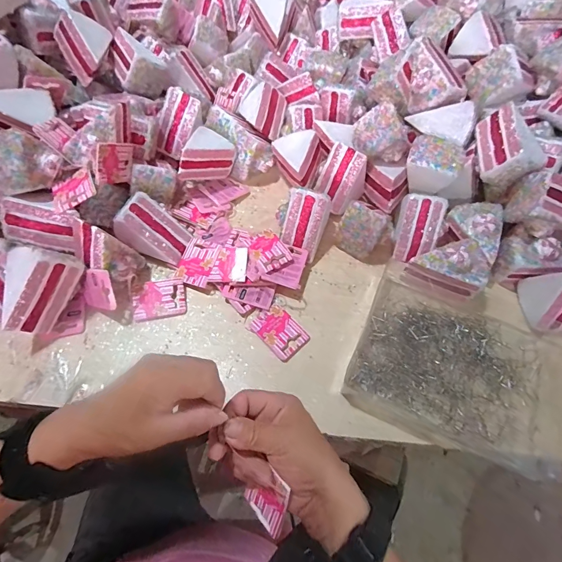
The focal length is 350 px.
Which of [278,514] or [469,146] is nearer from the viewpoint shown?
[278,514]

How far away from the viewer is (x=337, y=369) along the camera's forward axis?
407 millimetres

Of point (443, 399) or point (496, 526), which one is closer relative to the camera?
point (443, 399)

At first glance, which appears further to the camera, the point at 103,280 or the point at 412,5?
the point at 412,5

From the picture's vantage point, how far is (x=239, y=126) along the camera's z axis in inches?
20.09

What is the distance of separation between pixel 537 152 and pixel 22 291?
0.620m

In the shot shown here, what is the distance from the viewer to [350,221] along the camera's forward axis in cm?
45.4

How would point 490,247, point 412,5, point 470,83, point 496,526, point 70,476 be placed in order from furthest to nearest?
point 496,526
point 412,5
point 470,83
point 490,247
point 70,476

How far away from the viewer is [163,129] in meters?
0.521

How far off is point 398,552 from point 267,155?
4.049ft

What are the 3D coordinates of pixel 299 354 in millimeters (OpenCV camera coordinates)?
(22, 86, 413)

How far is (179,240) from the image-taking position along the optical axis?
0.464 m

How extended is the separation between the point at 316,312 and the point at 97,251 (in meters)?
0.263

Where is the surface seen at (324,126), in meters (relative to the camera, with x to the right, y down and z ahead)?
(0.063, -0.223, 0.507)

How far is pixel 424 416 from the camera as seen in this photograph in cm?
38.6

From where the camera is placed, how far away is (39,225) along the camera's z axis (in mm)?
413

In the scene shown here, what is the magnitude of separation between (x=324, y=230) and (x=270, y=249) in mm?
100

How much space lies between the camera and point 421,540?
1139 millimetres

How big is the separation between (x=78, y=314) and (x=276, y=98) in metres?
0.424

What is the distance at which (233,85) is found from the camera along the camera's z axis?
0.596 meters

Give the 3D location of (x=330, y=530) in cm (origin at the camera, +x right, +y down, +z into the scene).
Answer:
(3.9, 19.6, 27.6)

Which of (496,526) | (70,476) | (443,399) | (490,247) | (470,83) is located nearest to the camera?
(70,476)

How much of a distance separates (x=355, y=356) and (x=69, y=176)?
0.411 m
